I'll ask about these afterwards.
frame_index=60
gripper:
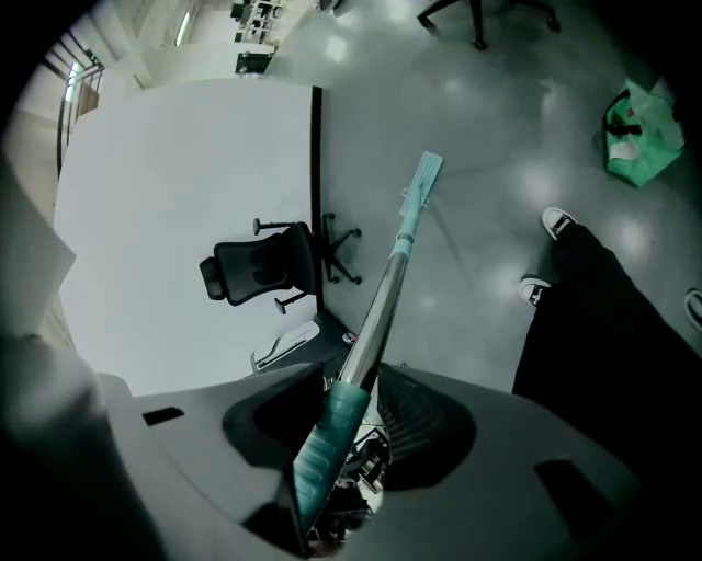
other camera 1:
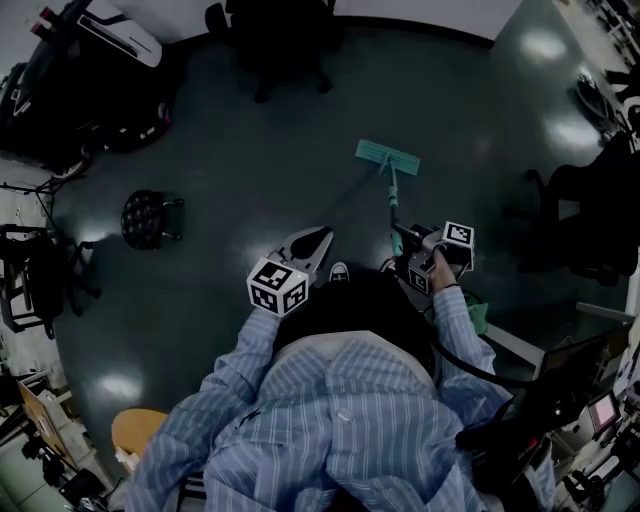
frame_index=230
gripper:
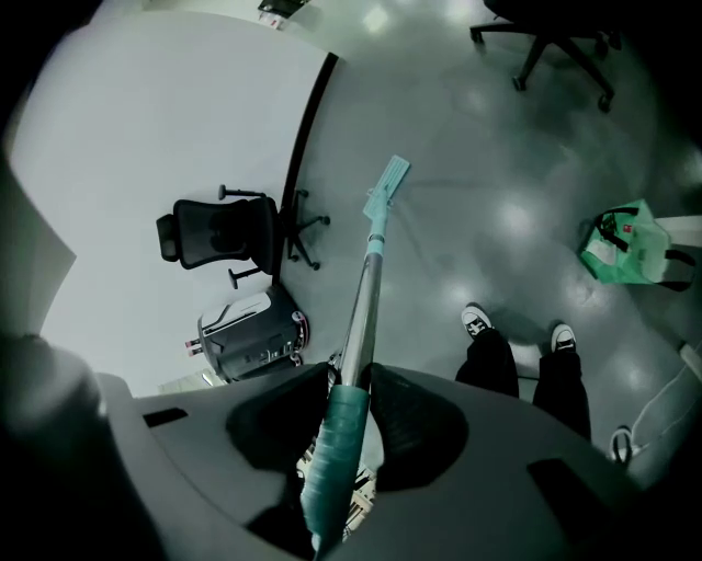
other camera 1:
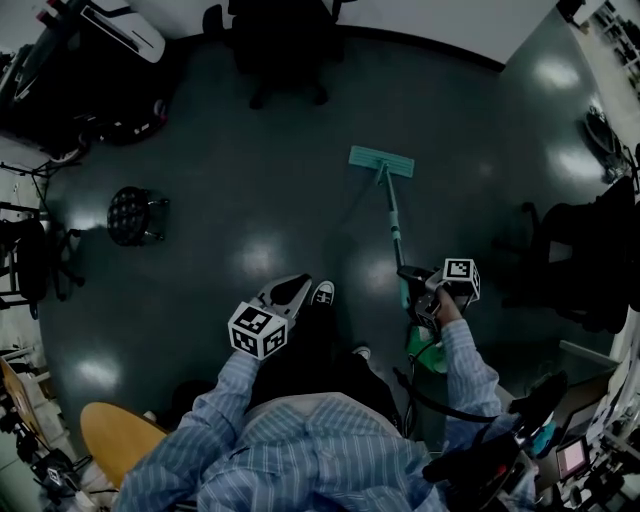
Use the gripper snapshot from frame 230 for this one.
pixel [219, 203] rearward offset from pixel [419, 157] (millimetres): 366
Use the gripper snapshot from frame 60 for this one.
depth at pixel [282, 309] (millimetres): 1071
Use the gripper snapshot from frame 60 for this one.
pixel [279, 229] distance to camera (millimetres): 1383
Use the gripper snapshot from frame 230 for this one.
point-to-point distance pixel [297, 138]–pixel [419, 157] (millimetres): 1077
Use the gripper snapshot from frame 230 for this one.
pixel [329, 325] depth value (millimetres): 1472
